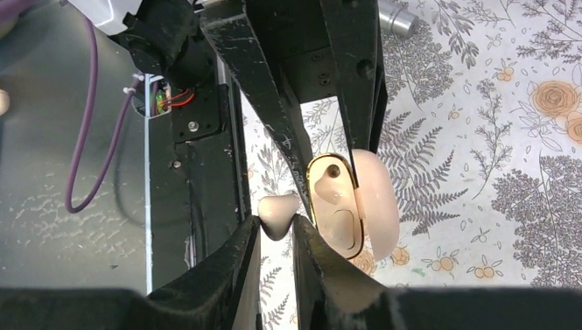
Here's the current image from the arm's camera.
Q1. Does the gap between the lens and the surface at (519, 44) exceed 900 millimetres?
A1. no

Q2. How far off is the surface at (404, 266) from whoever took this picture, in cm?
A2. 37.9 centimetres, roughly.

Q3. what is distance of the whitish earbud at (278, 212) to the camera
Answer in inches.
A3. Roughly 5.5 inches.

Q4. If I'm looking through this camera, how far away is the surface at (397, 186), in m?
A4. Roughly 0.405 metres.

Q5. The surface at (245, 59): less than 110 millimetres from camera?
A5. no

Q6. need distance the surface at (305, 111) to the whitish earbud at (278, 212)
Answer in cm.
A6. The distance is about 33.5 centimetres.

